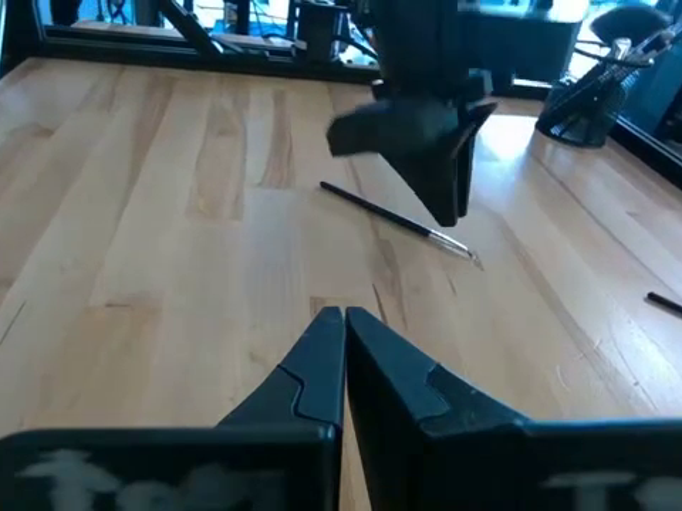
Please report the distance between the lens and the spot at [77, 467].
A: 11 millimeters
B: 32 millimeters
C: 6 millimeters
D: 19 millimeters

B

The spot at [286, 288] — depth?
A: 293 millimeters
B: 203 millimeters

A

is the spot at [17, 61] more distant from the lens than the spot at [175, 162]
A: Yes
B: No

A

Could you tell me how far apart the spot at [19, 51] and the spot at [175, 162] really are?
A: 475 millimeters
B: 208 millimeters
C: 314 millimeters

C

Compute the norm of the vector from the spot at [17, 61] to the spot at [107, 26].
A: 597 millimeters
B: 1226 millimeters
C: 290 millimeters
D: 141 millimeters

D

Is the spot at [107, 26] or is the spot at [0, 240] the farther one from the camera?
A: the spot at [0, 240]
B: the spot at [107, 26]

B

